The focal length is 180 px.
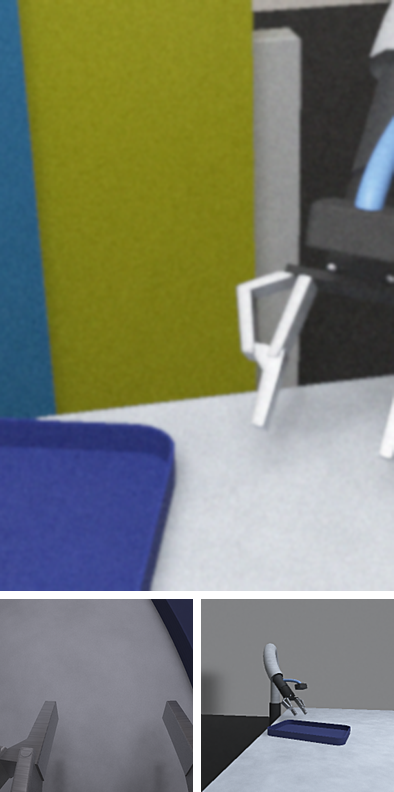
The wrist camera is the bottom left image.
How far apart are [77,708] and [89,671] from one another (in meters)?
0.032

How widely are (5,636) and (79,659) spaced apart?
0.076m

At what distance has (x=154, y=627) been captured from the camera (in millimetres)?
159

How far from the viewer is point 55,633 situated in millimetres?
152

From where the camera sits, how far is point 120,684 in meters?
0.146

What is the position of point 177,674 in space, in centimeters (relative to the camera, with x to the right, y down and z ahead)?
(7.2, -1.8, 15.0)

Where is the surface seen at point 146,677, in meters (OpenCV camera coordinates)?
(0.042, -0.015, 0.148)

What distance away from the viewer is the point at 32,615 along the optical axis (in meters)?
0.155

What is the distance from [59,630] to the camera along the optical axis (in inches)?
6.02

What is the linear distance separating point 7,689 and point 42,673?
3.3 cm

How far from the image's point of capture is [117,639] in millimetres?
154

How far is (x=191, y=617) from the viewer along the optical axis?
6.37 inches

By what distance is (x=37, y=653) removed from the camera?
0.147 metres

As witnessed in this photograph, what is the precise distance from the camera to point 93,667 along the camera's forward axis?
14.7cm

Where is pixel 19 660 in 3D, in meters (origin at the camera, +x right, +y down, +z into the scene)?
(-0.066, -0.029, 0.145)
